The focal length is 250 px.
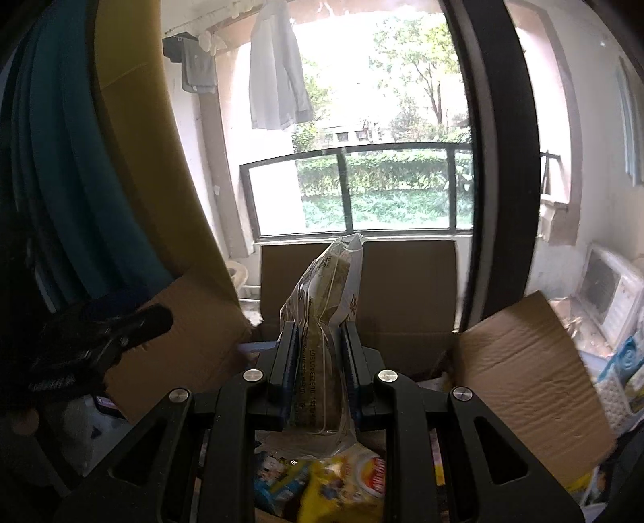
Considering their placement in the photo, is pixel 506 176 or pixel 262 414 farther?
pixel 506 176

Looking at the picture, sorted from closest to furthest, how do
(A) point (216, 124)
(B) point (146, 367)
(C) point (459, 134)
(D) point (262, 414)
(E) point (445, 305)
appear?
1. (D) point (262, 414)
2. (B) point (146, 367)
3. (E) point (445, 305)
4. (C) point (459, 134)
5. (A) point (216, 124)

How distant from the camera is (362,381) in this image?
7.4cm

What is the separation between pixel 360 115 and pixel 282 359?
5.527 feet

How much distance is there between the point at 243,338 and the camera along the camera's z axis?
31.7 cm

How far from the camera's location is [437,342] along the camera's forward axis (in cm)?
27.1

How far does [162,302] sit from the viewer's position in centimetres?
23.8

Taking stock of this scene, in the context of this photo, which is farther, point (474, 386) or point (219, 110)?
point (219, 110)

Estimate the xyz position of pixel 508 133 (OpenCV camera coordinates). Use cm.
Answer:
(19.5, -13.4, 17.1)

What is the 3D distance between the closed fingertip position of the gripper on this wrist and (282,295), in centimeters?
21.3

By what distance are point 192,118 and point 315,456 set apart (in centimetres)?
188.7

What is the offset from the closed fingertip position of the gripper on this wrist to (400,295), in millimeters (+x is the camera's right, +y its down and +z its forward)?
(99, 1, 158)

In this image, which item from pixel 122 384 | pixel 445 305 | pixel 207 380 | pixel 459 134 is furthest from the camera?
pixel 459 134

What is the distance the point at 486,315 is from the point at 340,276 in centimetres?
25.0

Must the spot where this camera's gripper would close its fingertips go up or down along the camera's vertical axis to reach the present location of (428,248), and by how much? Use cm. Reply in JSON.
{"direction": "up", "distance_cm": 5.5}

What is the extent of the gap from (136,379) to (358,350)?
0.733 ft

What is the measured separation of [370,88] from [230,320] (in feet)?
5.355

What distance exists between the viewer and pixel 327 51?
1189 millimetres

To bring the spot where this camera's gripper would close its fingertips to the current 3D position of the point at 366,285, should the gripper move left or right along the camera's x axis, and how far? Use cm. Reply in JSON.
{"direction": "right", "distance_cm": 5.9}

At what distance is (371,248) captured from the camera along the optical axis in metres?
0.305

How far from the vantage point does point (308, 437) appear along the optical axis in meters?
0.090

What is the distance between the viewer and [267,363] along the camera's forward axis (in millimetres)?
89

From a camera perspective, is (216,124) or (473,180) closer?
(473,180)

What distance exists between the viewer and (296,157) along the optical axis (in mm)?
1641

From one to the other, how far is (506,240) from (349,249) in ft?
0.698

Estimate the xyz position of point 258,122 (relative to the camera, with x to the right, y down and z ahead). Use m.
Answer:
(-0.288, -0.681, 1.025)

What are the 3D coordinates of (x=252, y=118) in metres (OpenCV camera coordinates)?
(-0.327, -0.722, 1.046)
